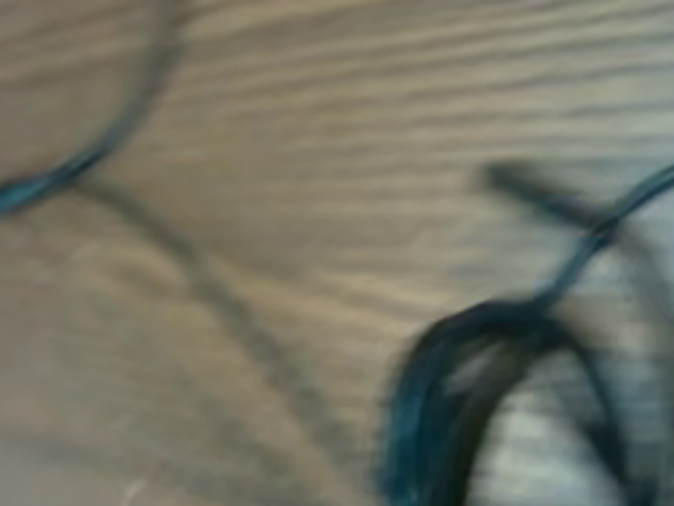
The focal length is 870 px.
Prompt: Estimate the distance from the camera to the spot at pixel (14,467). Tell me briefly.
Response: It's 343 mm away.

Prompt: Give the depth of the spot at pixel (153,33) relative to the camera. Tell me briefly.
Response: 321 mm.

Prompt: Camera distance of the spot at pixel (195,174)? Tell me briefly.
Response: Depth: 307 mm.

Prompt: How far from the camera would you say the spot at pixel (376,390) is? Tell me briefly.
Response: 266 mm.

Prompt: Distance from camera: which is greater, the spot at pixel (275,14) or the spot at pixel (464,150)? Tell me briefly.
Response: The farther one is the spot at pixel (275,14).

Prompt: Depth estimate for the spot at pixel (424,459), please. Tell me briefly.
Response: Approximately 254 mm.

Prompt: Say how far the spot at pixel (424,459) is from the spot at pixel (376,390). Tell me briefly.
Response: Somewhere around 26 mm.

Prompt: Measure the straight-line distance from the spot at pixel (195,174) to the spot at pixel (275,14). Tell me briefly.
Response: Looks like 61 mm.

